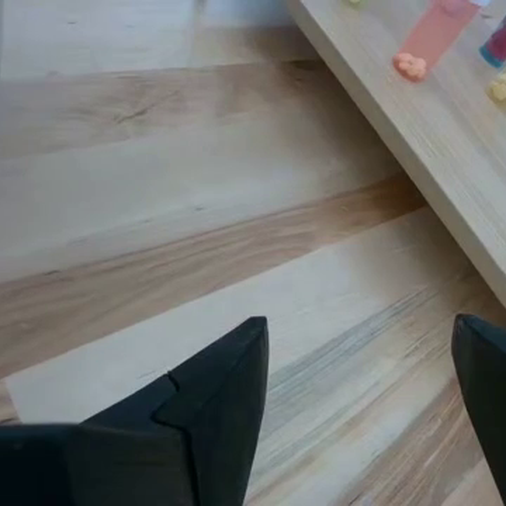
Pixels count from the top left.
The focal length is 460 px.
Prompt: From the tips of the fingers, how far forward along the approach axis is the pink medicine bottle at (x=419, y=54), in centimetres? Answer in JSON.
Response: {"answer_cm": 20.7}

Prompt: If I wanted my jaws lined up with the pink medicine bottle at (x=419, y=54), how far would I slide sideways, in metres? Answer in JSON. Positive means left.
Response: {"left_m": -0.051}

